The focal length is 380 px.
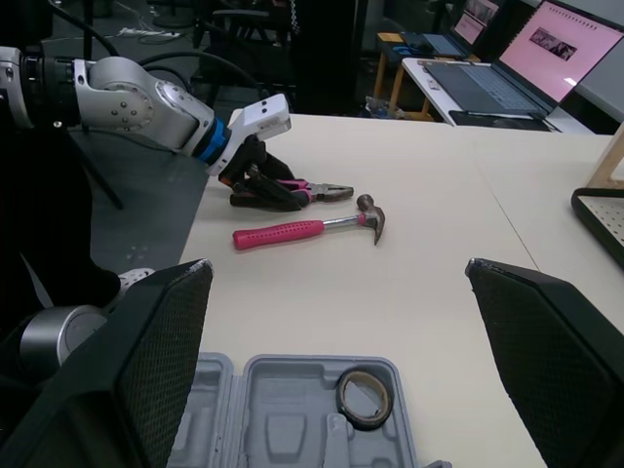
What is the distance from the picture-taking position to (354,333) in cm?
33.9

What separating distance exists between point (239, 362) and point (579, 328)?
0.282 metres

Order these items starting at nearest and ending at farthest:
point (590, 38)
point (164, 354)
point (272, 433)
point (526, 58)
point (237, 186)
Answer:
point (164, 354) < point (272, 433) < point (237, 186) < point (590, 38) < point (526, 58)

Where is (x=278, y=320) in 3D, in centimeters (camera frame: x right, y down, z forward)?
(-3.1, 7.7, 34.5)

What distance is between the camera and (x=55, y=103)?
33.3 cm

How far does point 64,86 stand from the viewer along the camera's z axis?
330mm

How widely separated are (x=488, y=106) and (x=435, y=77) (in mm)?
225

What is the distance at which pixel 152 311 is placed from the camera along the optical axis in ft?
0.226

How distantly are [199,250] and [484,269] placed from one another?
35.3cm

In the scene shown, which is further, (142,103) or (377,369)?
(142,103)

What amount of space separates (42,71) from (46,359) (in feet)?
0.807

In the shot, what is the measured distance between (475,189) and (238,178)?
326mm

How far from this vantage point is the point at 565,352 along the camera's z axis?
2.58 inches

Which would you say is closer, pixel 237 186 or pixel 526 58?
pixel 237 186

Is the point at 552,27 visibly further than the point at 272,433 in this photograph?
Yes

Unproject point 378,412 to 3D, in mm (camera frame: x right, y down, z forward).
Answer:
(48, 130, 278)

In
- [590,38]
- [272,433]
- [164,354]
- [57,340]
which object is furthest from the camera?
[590,38]

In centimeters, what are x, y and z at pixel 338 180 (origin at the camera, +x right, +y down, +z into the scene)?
(3.5, -7.4, 52.0)

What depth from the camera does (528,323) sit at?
0.076 meters

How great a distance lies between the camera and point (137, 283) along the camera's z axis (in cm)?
7.9

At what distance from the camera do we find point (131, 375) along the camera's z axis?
59 mm

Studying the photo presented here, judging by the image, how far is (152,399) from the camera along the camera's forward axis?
6.6cm

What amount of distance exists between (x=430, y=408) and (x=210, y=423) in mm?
165
